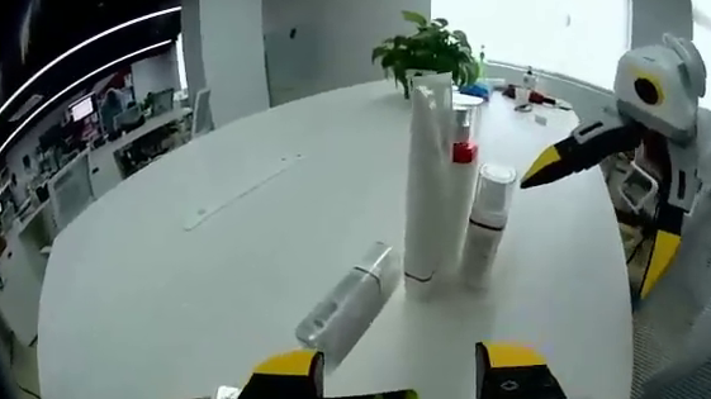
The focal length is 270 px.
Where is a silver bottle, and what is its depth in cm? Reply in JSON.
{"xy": [345, 305], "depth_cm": 20.5}
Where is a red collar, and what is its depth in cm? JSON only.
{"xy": [461, 160], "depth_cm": 19.9}
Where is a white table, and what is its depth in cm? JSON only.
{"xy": [176, 262], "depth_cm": 26.9}
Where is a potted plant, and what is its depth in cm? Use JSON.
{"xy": [425, 44], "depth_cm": 76.0}
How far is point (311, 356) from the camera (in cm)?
9.1
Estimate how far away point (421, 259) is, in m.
0.206
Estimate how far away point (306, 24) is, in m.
2.450
